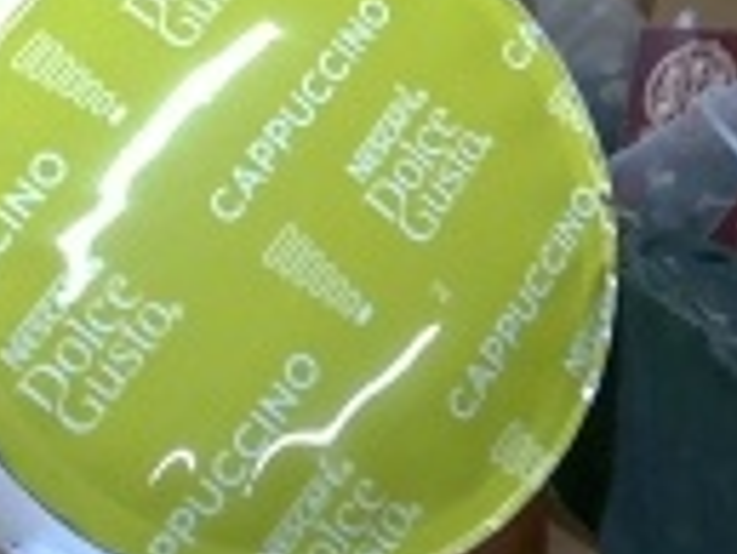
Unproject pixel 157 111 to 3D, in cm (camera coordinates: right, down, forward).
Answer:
(-1.4, -1.1, 8.2)

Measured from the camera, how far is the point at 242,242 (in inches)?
3.22

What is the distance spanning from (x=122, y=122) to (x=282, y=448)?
2.4 cm

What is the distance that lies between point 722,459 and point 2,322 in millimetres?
47

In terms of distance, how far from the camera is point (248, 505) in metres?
0.079

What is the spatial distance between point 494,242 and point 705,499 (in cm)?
2.2

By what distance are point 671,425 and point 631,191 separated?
0.109 m

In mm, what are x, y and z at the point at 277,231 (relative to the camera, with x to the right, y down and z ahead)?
(-6, -3, 83)

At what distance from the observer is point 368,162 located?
3.35 inches

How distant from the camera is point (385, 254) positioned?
0.084 m

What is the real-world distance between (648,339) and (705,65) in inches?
4.66

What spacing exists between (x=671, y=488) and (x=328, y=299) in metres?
0.027

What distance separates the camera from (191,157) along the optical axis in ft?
0.270

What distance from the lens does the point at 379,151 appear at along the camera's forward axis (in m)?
0.086

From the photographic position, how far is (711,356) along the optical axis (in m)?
0.084

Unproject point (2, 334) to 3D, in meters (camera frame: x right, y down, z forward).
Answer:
(-0.024, 0.004, 0.077)

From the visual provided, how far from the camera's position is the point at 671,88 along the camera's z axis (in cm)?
19.9

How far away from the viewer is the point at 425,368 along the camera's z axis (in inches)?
3.30
